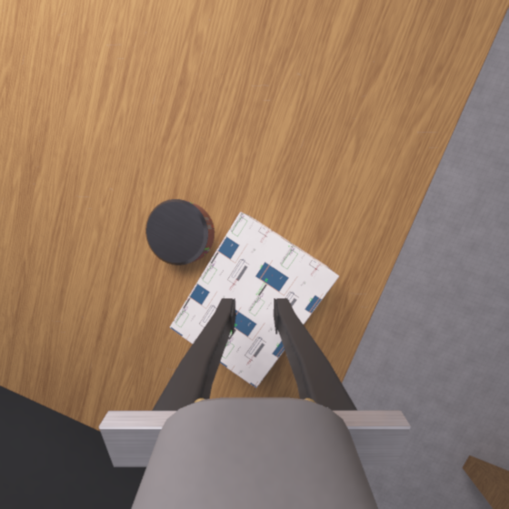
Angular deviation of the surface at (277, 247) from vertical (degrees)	90°
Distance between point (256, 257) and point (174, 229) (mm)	117 millimeters
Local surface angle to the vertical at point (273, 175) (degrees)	90°
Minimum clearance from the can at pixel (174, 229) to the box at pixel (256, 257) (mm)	22 millimeters
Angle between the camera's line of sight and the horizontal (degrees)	80°
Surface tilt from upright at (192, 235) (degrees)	90°
